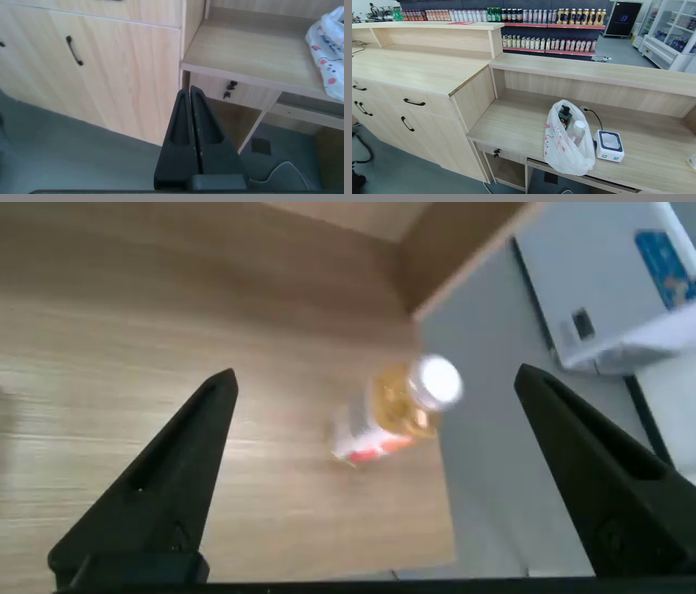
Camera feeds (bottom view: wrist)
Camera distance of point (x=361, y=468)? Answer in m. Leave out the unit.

0.398

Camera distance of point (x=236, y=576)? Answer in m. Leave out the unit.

0.307

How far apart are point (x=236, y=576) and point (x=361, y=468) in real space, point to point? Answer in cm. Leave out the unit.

16.3

